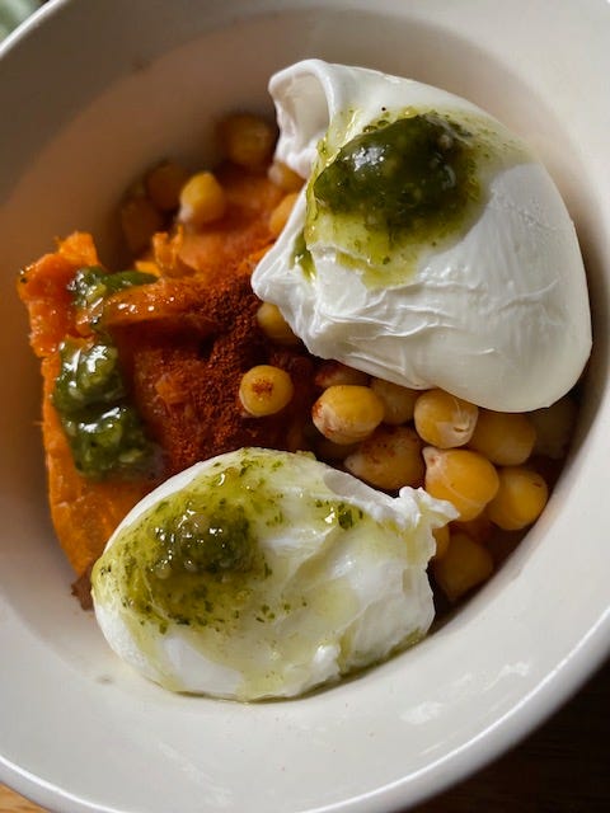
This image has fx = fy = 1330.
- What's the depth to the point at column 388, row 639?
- 25.5 cm
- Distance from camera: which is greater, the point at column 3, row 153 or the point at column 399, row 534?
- The point at column 3, row 153
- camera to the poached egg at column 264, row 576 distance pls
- 25.0 cm
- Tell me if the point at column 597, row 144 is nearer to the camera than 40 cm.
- Yes
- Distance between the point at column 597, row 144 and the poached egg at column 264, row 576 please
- 10.5 cm
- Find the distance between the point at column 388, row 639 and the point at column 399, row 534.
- 2.0 cm
